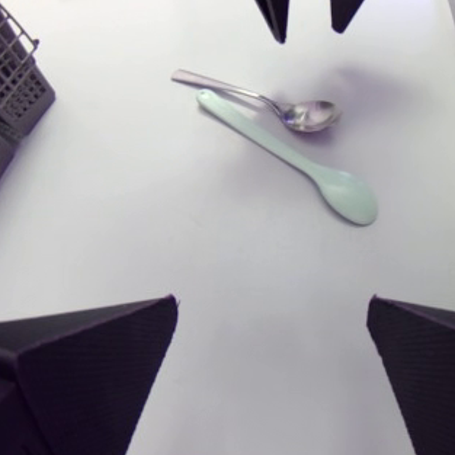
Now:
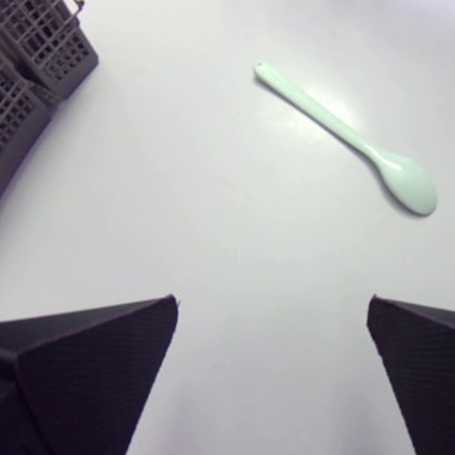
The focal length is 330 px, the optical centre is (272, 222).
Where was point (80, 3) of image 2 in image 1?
[35, 42]
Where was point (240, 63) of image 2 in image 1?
[185, 92]
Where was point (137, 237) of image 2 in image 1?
[98, 265]
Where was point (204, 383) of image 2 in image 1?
[169, 398]
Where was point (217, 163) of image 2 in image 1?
[167, 191]
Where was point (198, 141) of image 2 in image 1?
[149, 171]
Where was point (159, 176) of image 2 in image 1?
[114, 207]
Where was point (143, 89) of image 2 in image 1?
[97, 123]
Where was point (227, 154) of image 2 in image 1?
[176, 182]
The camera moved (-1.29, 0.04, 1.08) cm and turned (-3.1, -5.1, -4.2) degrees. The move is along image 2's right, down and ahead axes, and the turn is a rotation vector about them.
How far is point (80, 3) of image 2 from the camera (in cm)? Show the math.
In image 1: (35, 42)
Lens distortion: too large to triangulate
Estimated depth ≈ 16.5 cm
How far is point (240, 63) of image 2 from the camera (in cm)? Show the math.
In image 1: (185, 92)
Lens distortion: too large to triangulate
Estimated depth ≈ 20.5 cm
